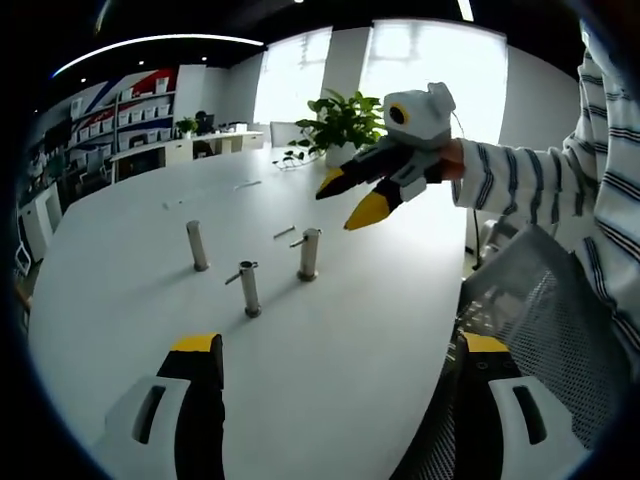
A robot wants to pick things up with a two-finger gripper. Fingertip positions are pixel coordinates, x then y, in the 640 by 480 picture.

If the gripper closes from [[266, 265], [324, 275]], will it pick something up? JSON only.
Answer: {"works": false, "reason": "misses"}

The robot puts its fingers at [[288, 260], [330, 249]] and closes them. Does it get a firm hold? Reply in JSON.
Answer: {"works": true}

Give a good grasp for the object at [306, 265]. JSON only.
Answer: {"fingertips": [[296, 248], [324, 257]]}

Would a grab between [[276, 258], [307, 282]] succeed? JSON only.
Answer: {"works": false, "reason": "misses"}

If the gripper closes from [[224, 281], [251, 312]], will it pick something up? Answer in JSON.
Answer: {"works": true}

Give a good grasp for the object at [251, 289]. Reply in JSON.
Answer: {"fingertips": [[230, 312], [259, 279]]}

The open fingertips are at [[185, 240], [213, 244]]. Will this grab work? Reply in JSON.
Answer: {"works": true}

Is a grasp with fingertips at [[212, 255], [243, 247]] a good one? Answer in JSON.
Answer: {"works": false, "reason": "misses"}

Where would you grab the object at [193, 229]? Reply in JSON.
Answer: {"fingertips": [[182, 248], [211, 241]]}

